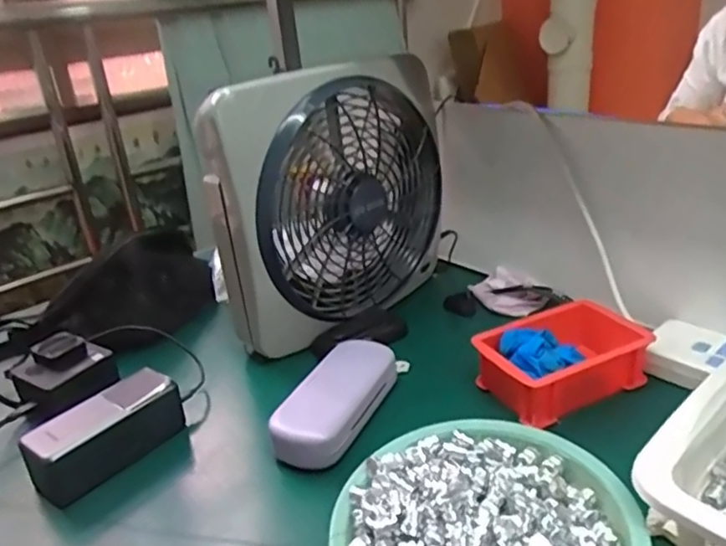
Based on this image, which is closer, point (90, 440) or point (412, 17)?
point (90, 440)

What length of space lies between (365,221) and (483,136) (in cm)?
22.8

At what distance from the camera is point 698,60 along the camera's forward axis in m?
1.229

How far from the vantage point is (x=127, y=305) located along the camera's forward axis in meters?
0.873

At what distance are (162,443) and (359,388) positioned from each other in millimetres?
192

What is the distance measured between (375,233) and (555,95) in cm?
200.8

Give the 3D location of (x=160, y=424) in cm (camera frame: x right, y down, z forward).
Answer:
(-18.8, 14.1, 56.3)

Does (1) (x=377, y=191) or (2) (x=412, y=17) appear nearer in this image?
(1) (x=377, y=191)

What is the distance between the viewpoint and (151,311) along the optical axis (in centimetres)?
92.6

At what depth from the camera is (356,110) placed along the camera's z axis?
2.092 feet

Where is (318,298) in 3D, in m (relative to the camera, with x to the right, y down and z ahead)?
(-0.053, 0.030, 0.724)

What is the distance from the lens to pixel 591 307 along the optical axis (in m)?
0.641

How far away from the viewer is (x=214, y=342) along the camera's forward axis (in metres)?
0.814

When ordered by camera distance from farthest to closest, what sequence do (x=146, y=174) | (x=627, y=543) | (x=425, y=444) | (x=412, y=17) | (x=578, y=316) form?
(x=412, y=17), (x=146, y=174), (x=578, y=316), (x=425, y=444), (x=627, y=543)

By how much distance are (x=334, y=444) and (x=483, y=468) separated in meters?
0.142

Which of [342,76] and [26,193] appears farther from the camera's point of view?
[26,193]

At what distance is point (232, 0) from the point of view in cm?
159.0

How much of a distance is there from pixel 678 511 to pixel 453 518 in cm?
13.2

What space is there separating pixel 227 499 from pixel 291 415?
1.830ft

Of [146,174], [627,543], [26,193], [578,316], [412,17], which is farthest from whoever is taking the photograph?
[412,17]

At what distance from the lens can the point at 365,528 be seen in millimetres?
395

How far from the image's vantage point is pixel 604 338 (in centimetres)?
63.5

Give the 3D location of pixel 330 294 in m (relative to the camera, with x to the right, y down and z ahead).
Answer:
(-0.039, 0.026, 0.736)
